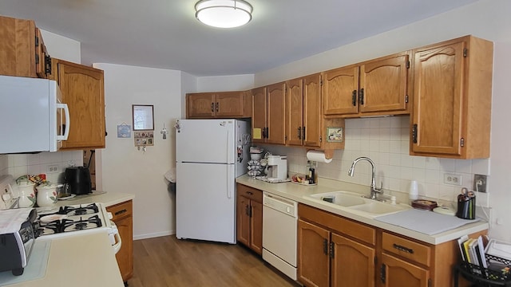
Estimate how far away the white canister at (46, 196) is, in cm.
241.8
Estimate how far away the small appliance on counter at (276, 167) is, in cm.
375.0
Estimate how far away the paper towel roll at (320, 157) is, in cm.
317.8
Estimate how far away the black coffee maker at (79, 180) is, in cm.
287.7
